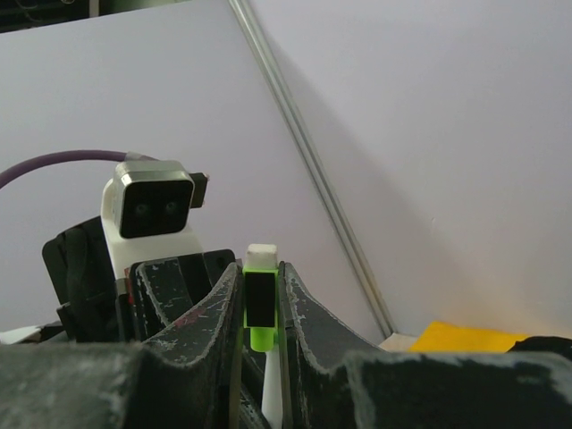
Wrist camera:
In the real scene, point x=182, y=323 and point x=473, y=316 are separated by 78.6 centimetres, point to point.
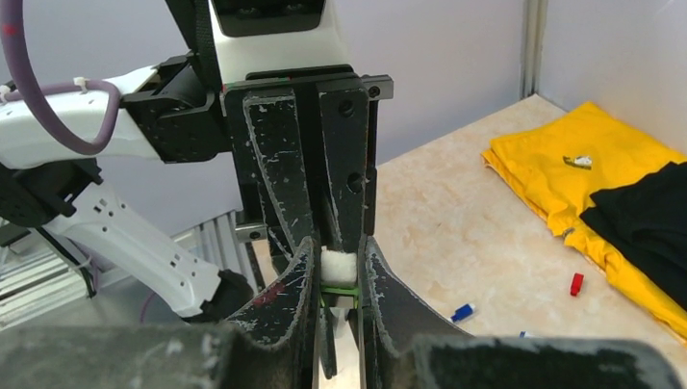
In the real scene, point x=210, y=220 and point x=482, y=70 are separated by 66.8 centimetres, point to point.
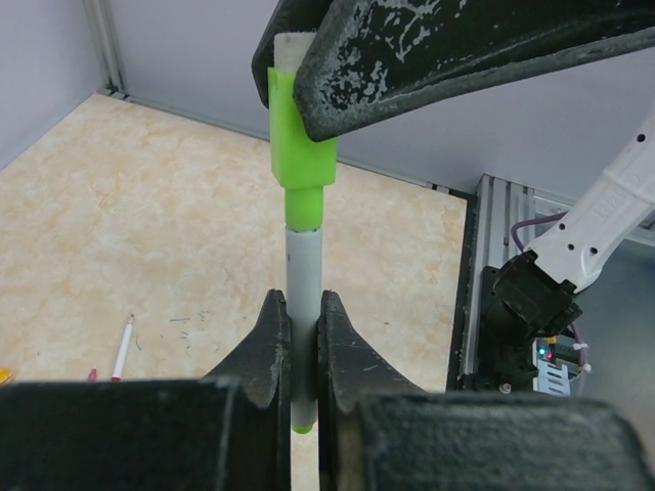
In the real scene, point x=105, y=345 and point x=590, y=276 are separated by 52.7 centimetres, point to point.
